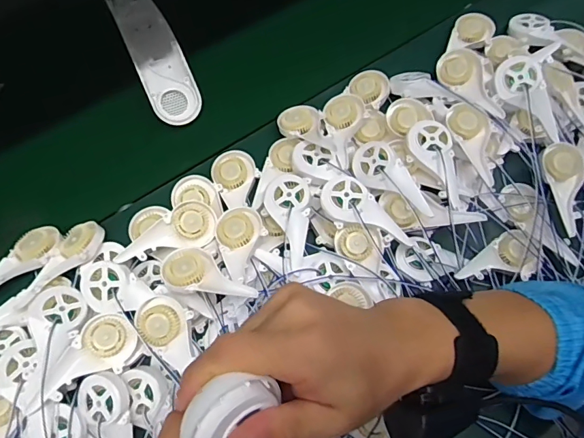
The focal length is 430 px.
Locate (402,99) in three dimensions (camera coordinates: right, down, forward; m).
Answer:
(0.116, -0.125, 0.455)

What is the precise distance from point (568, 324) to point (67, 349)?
14.77 inches

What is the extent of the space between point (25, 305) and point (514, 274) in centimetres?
43.9

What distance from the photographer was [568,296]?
1.062 ft

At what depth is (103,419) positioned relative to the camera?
0.34m

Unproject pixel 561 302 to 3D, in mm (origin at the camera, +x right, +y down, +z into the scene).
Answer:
(195, 60, 314)

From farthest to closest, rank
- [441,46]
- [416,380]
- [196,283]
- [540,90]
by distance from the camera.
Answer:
[441,46] → [540,90] → [196,283] → [416,380]

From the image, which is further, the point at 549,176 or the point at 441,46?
the point at 441,46

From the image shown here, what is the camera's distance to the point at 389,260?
1.330 feet

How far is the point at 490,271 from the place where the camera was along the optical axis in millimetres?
409

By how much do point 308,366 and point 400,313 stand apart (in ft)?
0.30

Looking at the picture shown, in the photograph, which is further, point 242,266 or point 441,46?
point 441,46

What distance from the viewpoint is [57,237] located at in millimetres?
419

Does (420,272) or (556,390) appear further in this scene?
(420,272)

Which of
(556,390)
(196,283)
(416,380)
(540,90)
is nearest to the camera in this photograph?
(416,380)

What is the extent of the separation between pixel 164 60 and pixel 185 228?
216 mm

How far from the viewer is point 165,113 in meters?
0.48

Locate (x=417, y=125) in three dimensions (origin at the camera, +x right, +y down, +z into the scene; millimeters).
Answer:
(124, -92, 428)

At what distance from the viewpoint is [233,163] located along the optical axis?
1.434 ft

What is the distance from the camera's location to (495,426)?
37.2 centimetres

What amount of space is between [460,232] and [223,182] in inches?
9.44

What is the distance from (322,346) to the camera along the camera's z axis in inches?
8.03

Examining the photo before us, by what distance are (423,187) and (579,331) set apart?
179 mm
